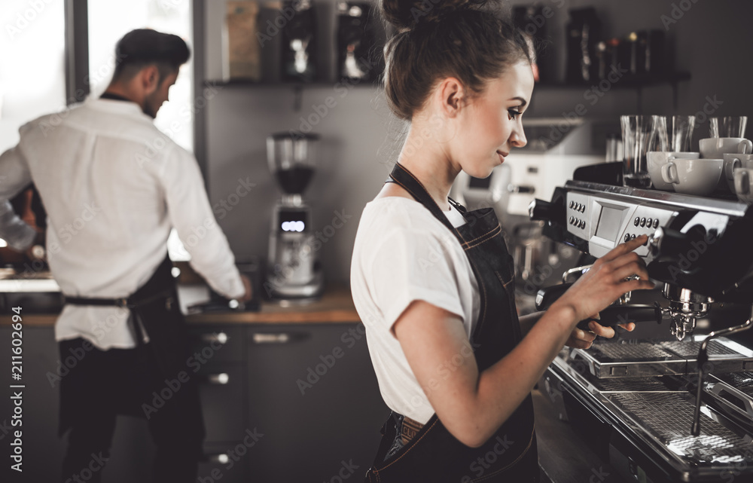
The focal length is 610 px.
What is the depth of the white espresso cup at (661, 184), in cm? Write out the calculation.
Edge pixels: (646, 156), (698, 156)
Physical span ≈ 8.8 cm
Apparent span = 698 - 646 = 52 px
Distance from the camera = focal length · physical span / apparent span = 610 · 8.8 / 52 = 103.2 cm
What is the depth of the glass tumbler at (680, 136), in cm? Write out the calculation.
Edge pixels: (682, 115), (682, 152)
Physical span ≈ 6.8 cm
Apparent span = 152 - 115 = 37 px
Distance from the camera = focal length · physical span / apparent span = 610 · 6.8 / 37 = 112.1 cm
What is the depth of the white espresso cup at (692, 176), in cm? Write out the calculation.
Edge pixels: (661, 175), (721, 175)
Physical span ≈ 9.1 cm
Apparent span = 721 - 661 = 60 px
Distance from the camera = focal length · physical span / apparent span = 610 · 9.1 / 60 = 92.5 cm
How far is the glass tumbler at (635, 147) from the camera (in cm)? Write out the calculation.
Edge pixels: (637, 115), (637, 188)
Physical span ≈ 13.7 cm
Apparent span = 188 - 115 = 73 px
Distance from the camera = focal length · physical span / apparent span = 610 · 13.7 / 73 = 114.5 cm
